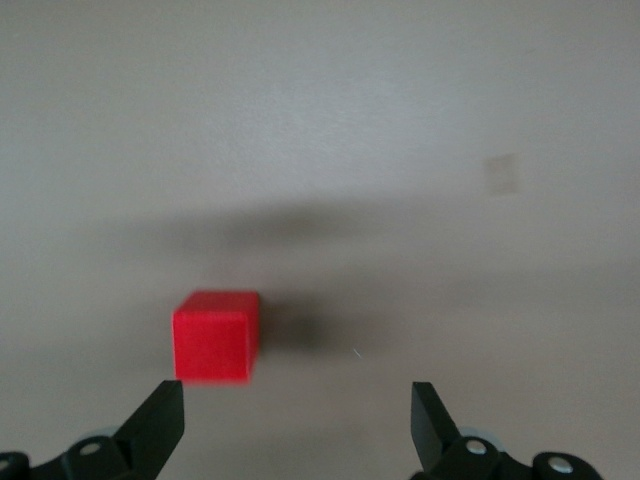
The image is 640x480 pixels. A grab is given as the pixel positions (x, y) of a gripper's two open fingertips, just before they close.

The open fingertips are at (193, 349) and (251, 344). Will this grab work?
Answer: No

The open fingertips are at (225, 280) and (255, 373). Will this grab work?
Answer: Yes

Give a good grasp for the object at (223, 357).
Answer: [[163, 307], [278, 348]]

